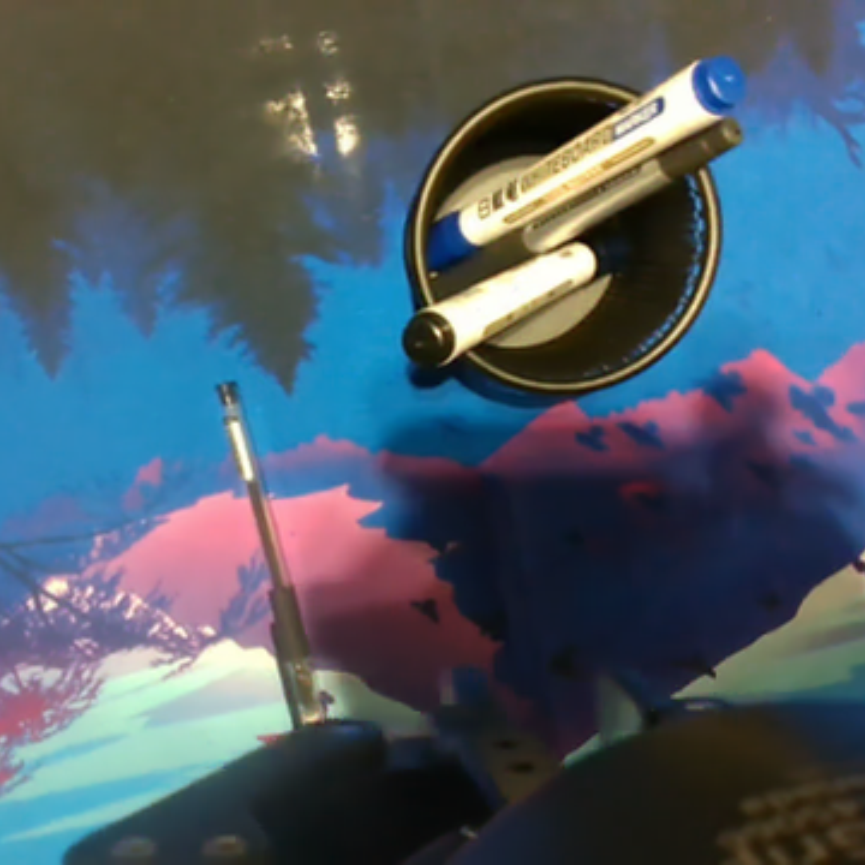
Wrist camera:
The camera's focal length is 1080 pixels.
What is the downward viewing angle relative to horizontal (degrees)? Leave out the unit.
80
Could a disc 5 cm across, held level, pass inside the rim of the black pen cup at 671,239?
yes
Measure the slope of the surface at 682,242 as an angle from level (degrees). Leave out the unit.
89
